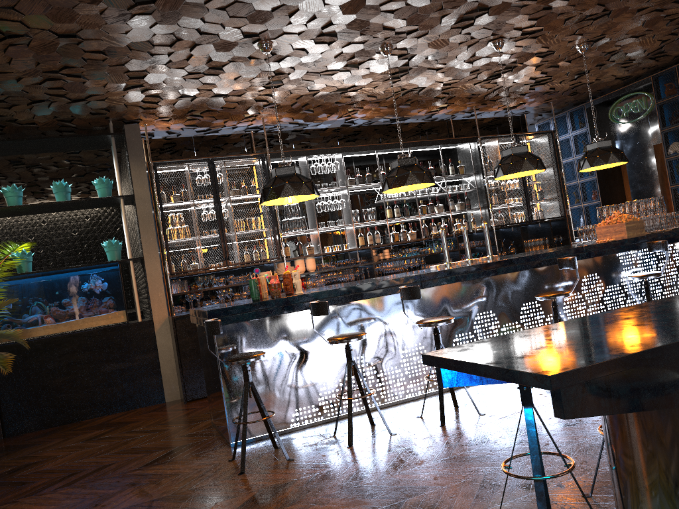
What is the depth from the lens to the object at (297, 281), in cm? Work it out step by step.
Edge pixels: (297, 265), (301, 294)
Physical size across the view ≈ 26.8 cm
Size in the image = √((301 − 297)² + (294 − 265)²) = 29 px
Focal length ≈ 590 px
Depth = focal length × physical size / size in the image = 590 × 26.8 / 29 = 545.2 cm
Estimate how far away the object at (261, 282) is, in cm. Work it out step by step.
Edge pixels: (258, 268), (261, 300)
Physical size across the view ≈ 30.0 cm
Size in the image = √((261 − 258)² + (300 − 268)²) = 32 px
Depth = focal length × physical size / size in the image = 590 × 30.0 / 32 = 553.1 cm
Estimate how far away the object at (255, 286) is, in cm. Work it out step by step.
Edge pixels: (253, 273), (255, 301)
Physical size across the view ≈ 25.3 cm
Size in the image = √((255 − 253)² + (301 − 273)²) = 28 px
Depth = focal length × physical size / size in the image = 590 × 25.3 / 28 = 533.1 cm
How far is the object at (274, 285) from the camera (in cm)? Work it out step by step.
Edge pixels: (273, 275), (276, 298)
Physical size across the view ≈ 21.0 cm
Size in the image = √((276 − 273)² + (298 − 275)²) = 23 px
Depth = focal length × physical size / size in the image = 590 × 21.0 / 23 = 538.7 cm
